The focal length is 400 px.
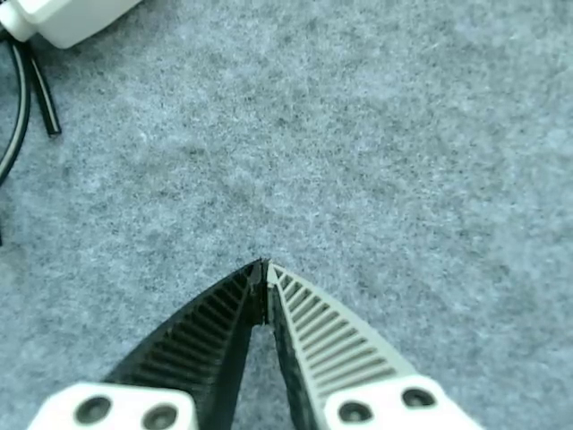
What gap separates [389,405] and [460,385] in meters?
0.07

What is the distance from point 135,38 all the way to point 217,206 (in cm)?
6.1

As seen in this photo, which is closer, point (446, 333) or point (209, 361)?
point (209, 361)

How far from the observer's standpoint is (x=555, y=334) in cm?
12.6

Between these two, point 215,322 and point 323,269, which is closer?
point 215,322

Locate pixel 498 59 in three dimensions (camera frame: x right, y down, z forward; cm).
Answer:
(6.7, -4.9, 12.8)

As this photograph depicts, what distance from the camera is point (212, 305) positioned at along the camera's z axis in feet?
0.34

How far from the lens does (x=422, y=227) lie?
0.420ft

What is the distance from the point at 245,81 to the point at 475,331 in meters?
0.11

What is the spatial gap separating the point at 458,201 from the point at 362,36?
61 millimetres

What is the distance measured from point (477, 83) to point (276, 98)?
0.209 ft

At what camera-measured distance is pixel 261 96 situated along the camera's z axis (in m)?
0.13

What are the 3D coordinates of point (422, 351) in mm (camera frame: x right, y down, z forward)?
(43, 43, 127)

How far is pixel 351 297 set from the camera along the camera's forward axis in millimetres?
128

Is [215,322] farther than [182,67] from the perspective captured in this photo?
No

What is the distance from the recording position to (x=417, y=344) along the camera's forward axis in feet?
0.42

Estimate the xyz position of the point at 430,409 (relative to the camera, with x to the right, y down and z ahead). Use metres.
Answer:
(0.024, 0.032, 0.068)

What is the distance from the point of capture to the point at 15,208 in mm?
133

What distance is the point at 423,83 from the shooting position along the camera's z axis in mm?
129

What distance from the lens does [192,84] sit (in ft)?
0.43

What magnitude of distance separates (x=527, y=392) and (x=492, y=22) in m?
0.12
